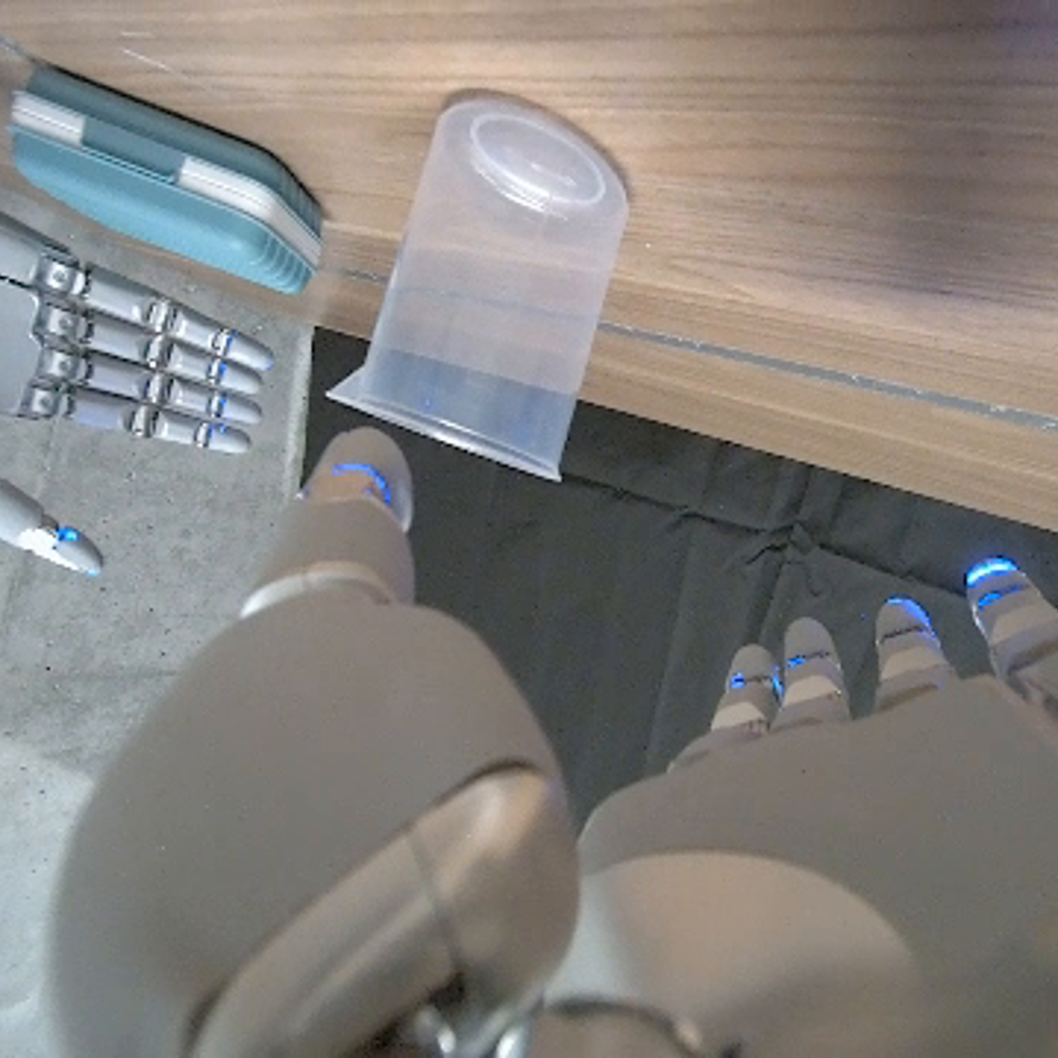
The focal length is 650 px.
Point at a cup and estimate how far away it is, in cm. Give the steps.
Pixel: (480, 280)
Edges: (402, 241), (598, 315)
Apparent span = sqrt((598 - 402)**2 + (315 - 241)**2) = 210 px
Real span ~ 6.4 cm
Depth = focal length * real span / apparent span = 650 * 6.4 / 210 = 19.8 cm
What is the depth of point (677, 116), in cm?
17.4
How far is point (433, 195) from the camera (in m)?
0.200
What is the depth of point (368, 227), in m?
0.358
